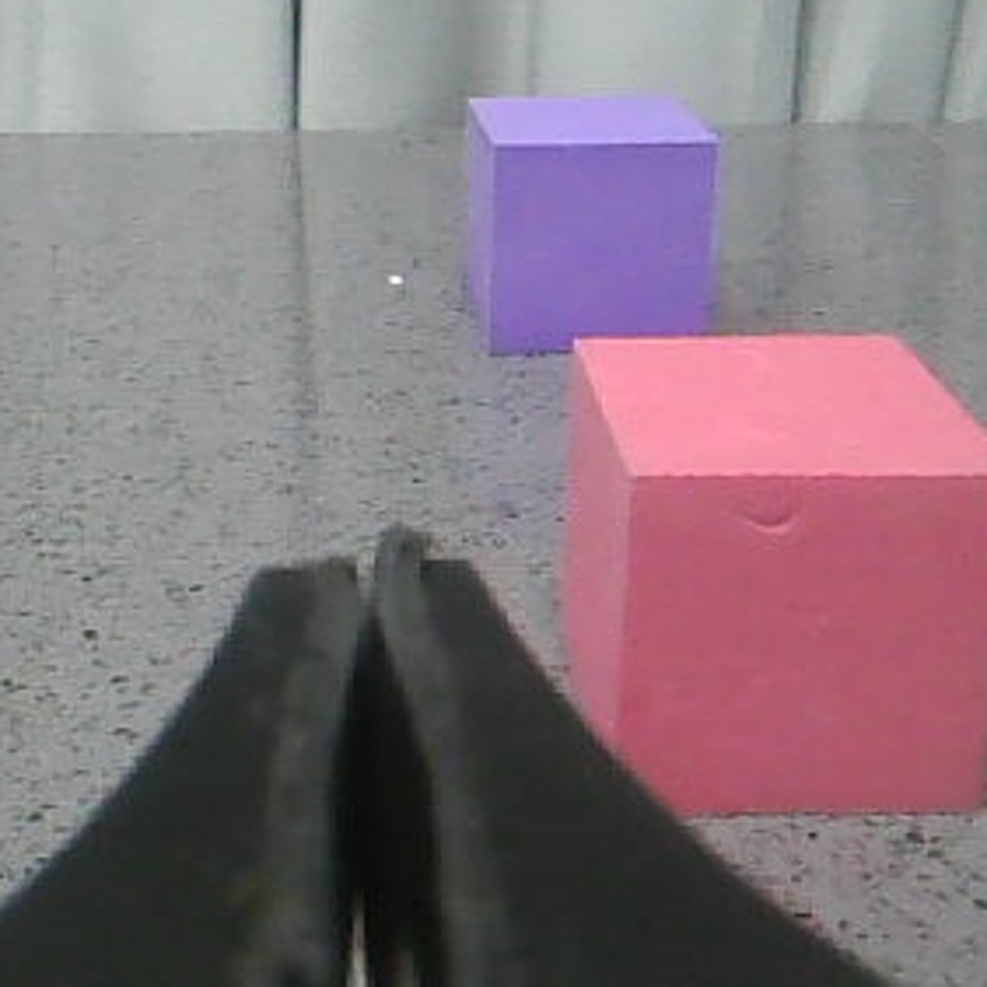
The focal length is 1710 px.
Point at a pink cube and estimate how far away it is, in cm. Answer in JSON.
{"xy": [789, 505], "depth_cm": 25.9}
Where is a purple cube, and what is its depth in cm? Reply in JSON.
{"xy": [586, 190], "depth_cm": 45.6}
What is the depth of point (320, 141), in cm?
71.0
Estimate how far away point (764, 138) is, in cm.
70.8
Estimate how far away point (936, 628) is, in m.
0.265
